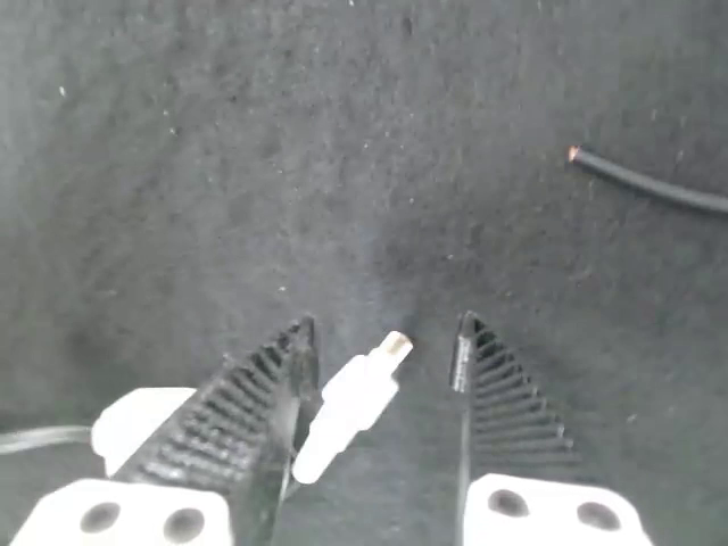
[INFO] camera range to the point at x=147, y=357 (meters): 0.159
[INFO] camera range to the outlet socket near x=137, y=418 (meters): 0.156
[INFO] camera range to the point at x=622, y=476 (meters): 0.142
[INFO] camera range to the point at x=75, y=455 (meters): 0.170
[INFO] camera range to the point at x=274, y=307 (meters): 0.149
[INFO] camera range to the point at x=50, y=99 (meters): 0.148
